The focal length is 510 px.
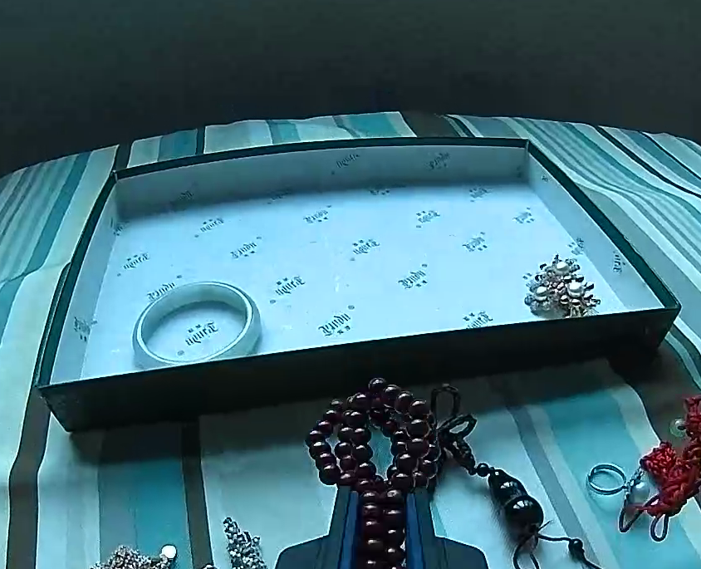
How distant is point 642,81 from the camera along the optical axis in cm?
84.8

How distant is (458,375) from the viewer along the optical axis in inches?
9.51

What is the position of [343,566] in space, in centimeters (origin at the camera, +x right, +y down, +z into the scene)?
(-0.2, 5.0, 8.1)

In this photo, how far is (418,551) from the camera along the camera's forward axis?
87 millimetres

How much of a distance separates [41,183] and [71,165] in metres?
0.040

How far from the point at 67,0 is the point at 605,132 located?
0.761 meters

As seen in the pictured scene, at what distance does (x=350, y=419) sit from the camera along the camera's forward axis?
0.437 ft

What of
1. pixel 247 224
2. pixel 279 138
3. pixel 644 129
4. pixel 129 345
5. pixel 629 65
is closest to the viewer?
pixel 129 345

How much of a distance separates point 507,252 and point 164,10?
1.981 feet

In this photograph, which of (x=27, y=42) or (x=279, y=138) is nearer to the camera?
(x=279, y=138)

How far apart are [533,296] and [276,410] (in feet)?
0.531

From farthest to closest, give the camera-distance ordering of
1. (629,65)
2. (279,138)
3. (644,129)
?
(644,129) → (629,65) → (279,138)

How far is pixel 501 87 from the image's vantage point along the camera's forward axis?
0.818 meters

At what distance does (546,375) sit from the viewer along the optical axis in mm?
246

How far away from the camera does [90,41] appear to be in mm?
614

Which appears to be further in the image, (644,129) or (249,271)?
(644,129)

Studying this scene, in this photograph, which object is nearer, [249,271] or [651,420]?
[651,420]

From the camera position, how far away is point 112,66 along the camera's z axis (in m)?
0.649

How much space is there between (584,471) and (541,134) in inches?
18.12

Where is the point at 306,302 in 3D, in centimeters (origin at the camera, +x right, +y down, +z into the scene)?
(-2.5, 1.0, 28.6)

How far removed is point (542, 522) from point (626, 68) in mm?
949

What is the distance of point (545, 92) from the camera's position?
837mm

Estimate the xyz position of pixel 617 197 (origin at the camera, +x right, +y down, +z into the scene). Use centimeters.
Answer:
(23.9, -8.9, 41.7)
